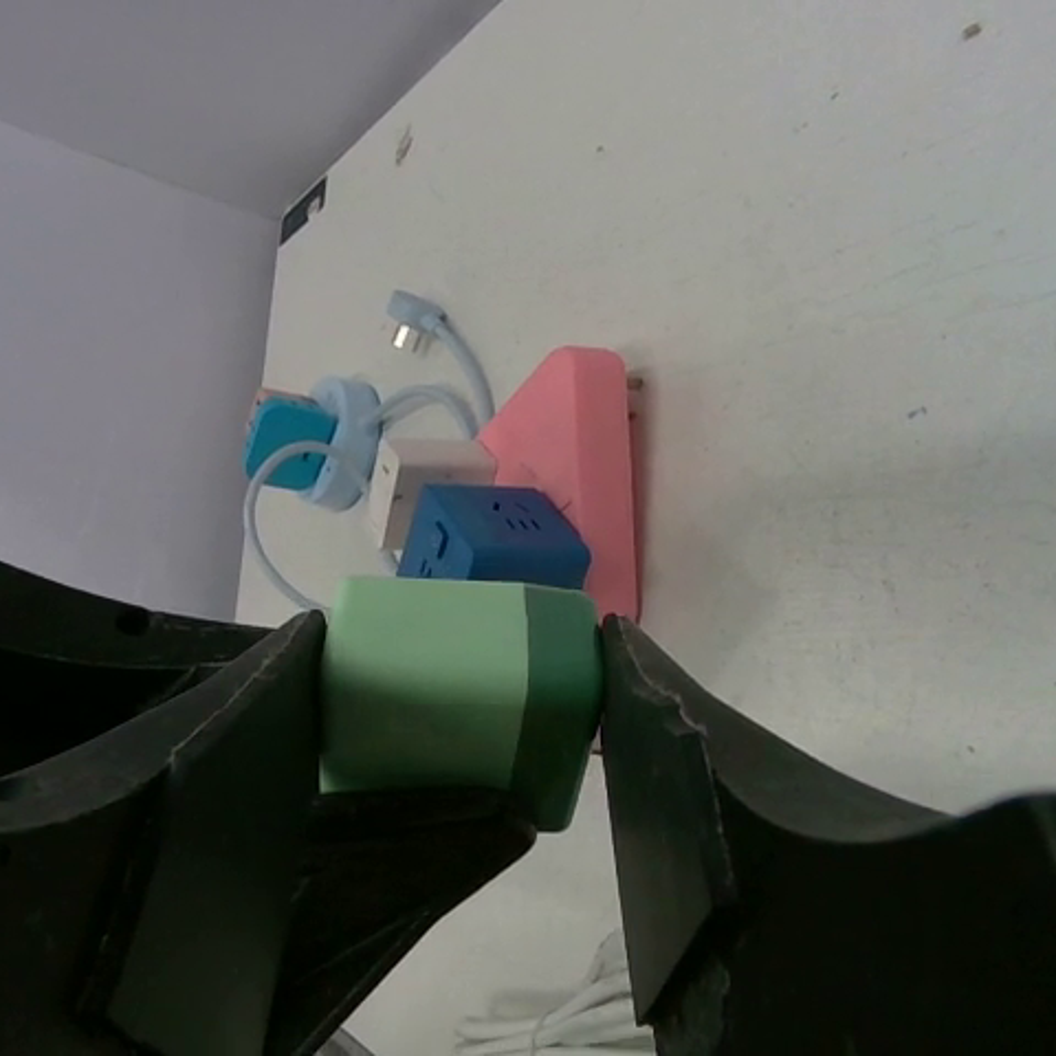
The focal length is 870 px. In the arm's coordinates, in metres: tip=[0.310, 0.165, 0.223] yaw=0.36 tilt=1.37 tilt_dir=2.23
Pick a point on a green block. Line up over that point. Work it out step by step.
Green block: at (454, 683)
Going straight down, the gripper lands at: (1024, 723)
Offset right in the picture: about 0.011 m, ignoring height (the point only appears left of the landing spot because of the viewpoint)
Offset up in the picture: about -0.011 m, ignoring height (the point only appears above the landing spot because of the viewpoint)
Picture right, in the arm's axes = (cos(yaw), sin(yaw)) = (cos(0.36), sin(0.36)) = (0.936, 0.352)
Picture up, in the arm's axes = (-sin(yaw), cos(yaw)) = (-0.352, 0.936)
Move = offset right * picture right + offset up * picture up = 0.011 * (0.936, 0.352) + (-0.011) * (-0.352, 0.936) = (0.014, -0.006) m
Goal = tip + move = (0.310, 0.165) + (0.014, -0.006) = (0.324, 0.159) m
Length of the move = sqrt(0.014^2 + (-0.006)^2) = 0.015 m
Lined up already (within 0.02 m)? 0.015 < 0.02, so yes
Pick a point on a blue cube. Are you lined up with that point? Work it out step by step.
Blue cube: at (469, 533)
Going straight down, the gripper lands at: (1024, 723)
Offset right in the picture: about -0.155 m
Offset up in the picture: about 0.082 m
Picture right, in the arm's axes = (cos(yaw), sin(yaw)) = (cos(0.36), sin(0.36)) = (0.936, 0.352)
Picture up, in the arm's axes = (-sin(yaw), cos(yaw)) = (-0.352, 0.936)
Move = offset right * picture right + offset up * picture up = -0.155 * (0.936, 0.352) + 0.082 * (-0.352, 0.936) = (-0.174, 0.022) m
Goal = tip + move = (0.310, 0.165) + (-0.174, 0.022) = (0.136, 0.187) m
Length of the move = sqrt((-0.174)^2 + 0.022^2) = 0.175 m
Lined up (within 0.02 m)? 0.175 >= 0.02, so no
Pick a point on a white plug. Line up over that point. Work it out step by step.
White plug: at (405, 463)
Going straight down, the gripper lands at: (1024, 723)
Offset right in the picture: about -0.222 m
Offset up in the picture: about 0.138 m
Picture right, in the arm's axes = (cos(yaw), sin(yaw)) = (cos(0.36), sin(0.36)) = (0.936, 0.352)
Picture up, in the arm's axes = (-sin(yaw), cos(yaw)) = (-0.352, 0.936)
Move = offset right * picture right + offset up * picture up = -0.222 * (0.936, 0.352) + 0.138 * (-0.352, 0.936) = (-0.256, 0.051) m
Goal = tip + move = (0.310, 0.165) + (-0.256, 0.051) = (0.054, 0.216) m
Length of the move = sqrt((-0.256)^2 + 0.051^2) = 0.261 m
Lined up already (within 0.02 m)? 0.261 >= 0.02, so no
